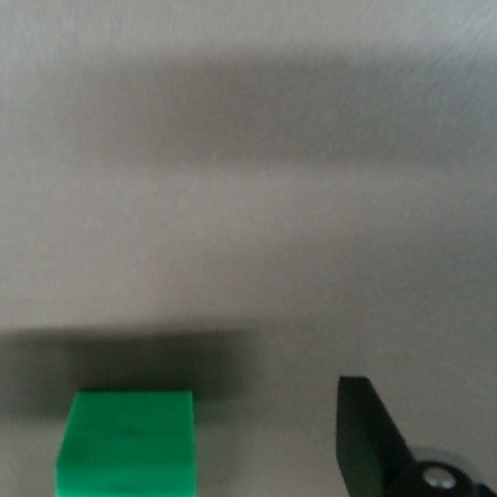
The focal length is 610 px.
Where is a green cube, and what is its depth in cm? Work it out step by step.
Location: (125, 469)
Opposite edges: (57, 473), (194, 473)
Apparent size = 194 − 57 = 137 px
True size ≈ 3.2 cm
Distance from the camera = focal length × true size / apparent size = 610 × 3.2 / 137 = 14.2 cm
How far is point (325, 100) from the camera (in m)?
0.161
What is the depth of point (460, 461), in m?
0.181
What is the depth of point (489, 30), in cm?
15.9
